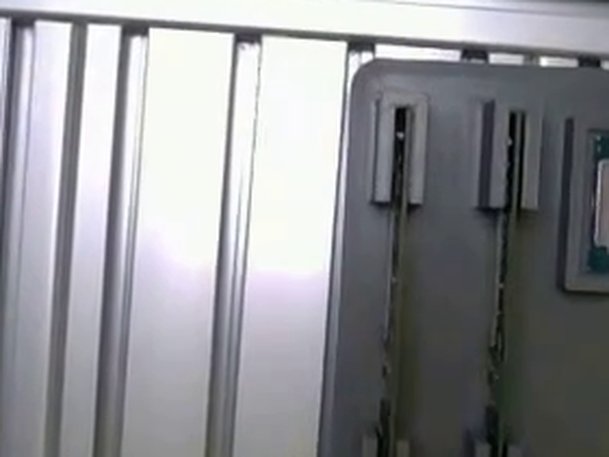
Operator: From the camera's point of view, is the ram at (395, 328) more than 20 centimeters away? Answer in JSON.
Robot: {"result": true}
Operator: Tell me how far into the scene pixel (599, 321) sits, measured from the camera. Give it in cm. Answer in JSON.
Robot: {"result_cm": 28.3}
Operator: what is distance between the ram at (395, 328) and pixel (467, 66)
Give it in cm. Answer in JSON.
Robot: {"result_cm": 9.1}
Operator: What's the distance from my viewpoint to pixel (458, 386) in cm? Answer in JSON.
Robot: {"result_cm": 28.3}
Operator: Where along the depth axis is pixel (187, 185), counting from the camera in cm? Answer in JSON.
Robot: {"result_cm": 29.9}
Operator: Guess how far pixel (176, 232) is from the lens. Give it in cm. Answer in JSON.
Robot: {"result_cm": 29.8}
